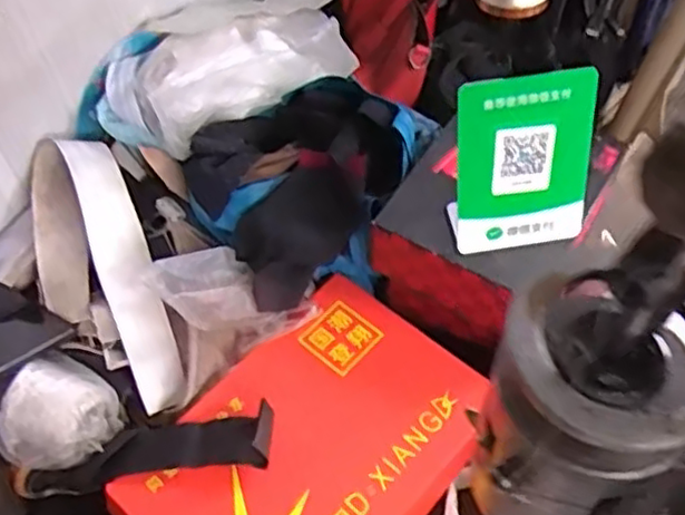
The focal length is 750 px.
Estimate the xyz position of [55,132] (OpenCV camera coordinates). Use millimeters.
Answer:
(-299, -130, 777)

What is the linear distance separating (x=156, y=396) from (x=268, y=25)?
40.1 cm

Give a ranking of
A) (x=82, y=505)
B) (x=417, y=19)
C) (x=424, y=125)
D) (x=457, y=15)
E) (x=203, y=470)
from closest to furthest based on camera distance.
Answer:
(x=203, y=470) → (x=82, y=505) → (x=424, y=125) → (x=417, y=19) → (x=457, y=15)

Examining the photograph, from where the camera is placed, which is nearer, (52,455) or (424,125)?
(52,455)

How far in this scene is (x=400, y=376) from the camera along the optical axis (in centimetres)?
68.8

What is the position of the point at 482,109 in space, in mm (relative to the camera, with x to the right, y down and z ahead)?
(106, -112, 570)

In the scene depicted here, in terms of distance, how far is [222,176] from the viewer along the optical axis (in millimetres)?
734

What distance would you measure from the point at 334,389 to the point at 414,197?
0.625ft

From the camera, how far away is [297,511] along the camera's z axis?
63.0 cm

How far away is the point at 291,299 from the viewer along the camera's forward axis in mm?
702

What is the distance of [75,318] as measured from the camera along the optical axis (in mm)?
746

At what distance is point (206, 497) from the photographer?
0.63 m

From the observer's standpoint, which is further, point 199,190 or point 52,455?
point 199,190

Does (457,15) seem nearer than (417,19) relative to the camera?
No

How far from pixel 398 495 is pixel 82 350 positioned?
33.2 centimetres

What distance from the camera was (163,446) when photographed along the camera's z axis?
657 millimetres

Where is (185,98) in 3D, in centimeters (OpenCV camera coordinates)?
(-15.7, -15.8, 74.8)

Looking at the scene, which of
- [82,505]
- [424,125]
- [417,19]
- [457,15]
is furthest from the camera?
[457,15]

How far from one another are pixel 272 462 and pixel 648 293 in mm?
536

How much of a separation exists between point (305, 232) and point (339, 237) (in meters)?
0.03

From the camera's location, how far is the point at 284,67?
805 mm

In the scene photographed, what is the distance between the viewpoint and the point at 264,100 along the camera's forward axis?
78.8 cm

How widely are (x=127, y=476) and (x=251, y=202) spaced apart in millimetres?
276
